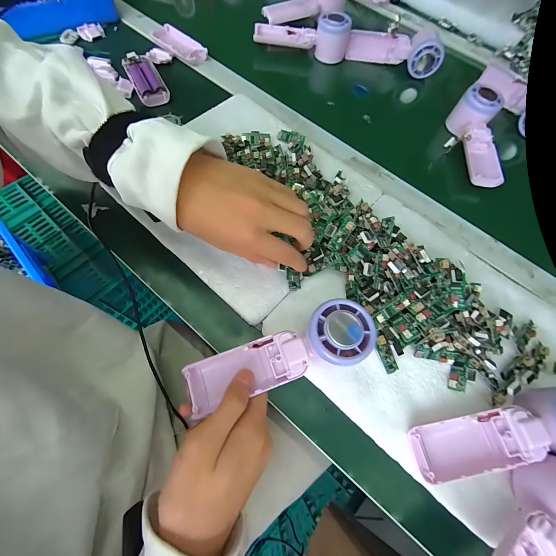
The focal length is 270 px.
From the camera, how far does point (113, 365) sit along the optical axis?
0.31m

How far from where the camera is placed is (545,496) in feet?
0.69

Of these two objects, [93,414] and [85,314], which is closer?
[93,414]

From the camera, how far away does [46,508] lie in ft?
0.64

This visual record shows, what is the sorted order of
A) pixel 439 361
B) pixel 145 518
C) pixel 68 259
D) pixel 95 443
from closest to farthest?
1. pixel 145 518
2. pixel 95 443
3. pixel 439 361
4. pixel 68 259

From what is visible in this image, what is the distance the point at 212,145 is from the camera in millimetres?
219

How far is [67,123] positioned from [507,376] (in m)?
0.45

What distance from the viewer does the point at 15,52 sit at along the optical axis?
0.20 m

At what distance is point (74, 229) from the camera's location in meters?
0.70

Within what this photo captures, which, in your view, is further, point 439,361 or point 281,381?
point 439,361

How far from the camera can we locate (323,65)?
0.50m

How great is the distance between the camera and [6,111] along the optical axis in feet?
0.65

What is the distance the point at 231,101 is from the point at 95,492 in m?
0.49

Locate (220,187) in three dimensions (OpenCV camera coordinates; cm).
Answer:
(-4.6, -7.2, 21.1)

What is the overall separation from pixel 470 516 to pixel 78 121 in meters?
0.44

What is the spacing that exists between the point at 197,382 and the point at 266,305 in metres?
0.10

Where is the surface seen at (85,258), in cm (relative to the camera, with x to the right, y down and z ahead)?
(-47.6, -4.8, 65.8)

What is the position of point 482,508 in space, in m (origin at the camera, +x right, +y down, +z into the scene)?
(0.172, 0.194, 0.224)

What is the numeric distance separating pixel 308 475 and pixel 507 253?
0.38 m

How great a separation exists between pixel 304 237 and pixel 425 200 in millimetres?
231

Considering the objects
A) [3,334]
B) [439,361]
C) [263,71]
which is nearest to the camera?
[3,334]

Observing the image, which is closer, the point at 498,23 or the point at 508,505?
the point at 508,505

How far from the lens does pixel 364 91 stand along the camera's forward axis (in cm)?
46.6
